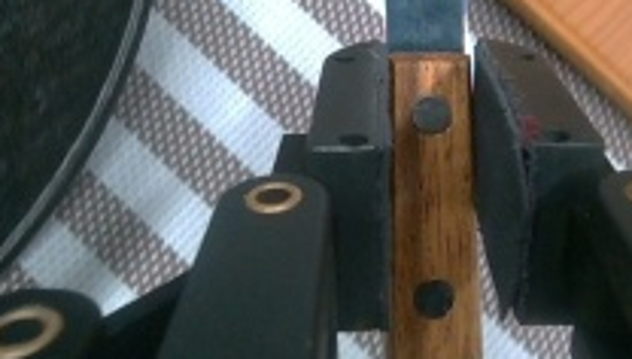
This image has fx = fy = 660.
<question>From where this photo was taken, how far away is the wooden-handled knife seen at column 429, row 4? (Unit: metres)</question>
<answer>0.113 m.</answer>
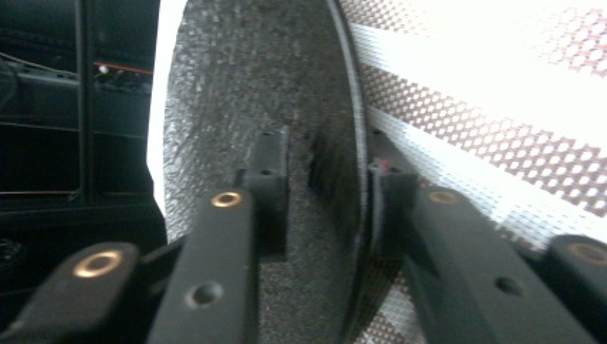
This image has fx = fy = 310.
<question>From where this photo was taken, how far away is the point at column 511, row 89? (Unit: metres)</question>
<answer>0.082 m.</answer>
